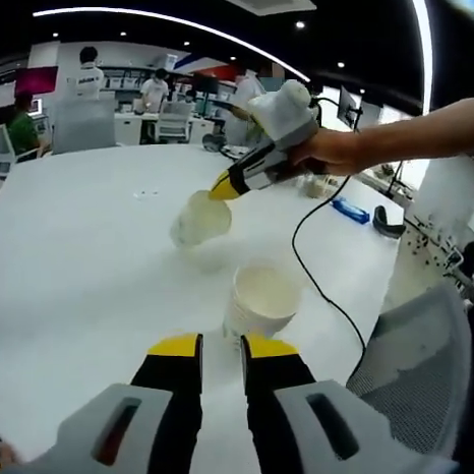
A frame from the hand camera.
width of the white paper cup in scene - 3 inches
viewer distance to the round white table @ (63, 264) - 12 inches
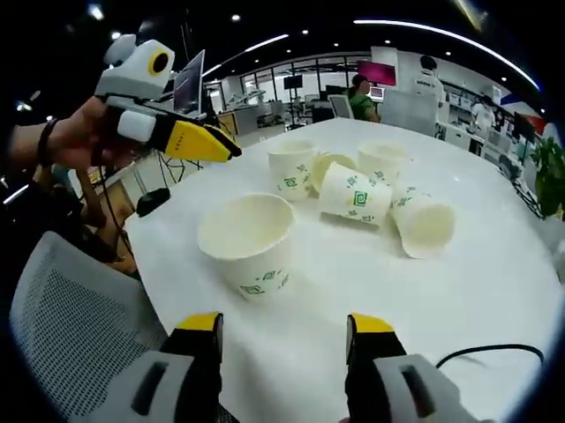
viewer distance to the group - 10 inches
